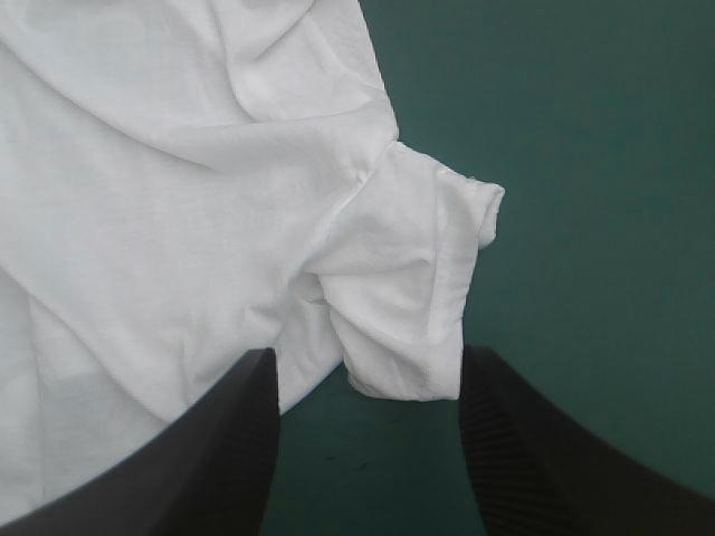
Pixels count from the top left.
Estimate the camera's range to the spot at (285,334). Measure in meters. Approx. 0.313 m
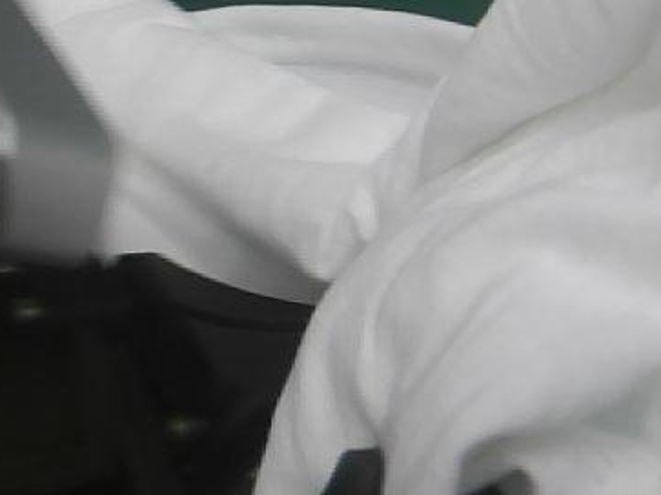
Estimate the camera's range to the spot at (113,448). Measure in meters. Approx. 0.197 m
